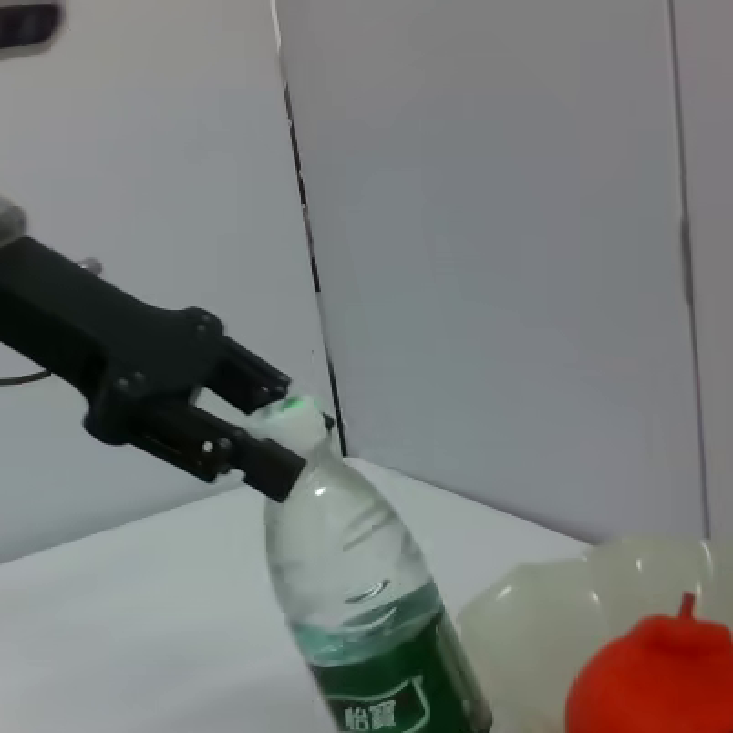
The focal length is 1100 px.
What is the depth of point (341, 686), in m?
0.43
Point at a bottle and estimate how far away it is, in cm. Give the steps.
Position in the image: (369, 624)
Edge pixels: (303, 654), (440, 595)
Apparent size = √((440 − 303)² + (654 − 595)²) = 149 px
True size ≈ 5.9 cm
Distance from the camera = focal length × true size / apparent size = 1100 × 5.9 / 149 = 43.6 cm
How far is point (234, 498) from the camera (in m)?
0.94
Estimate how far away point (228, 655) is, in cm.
66.3
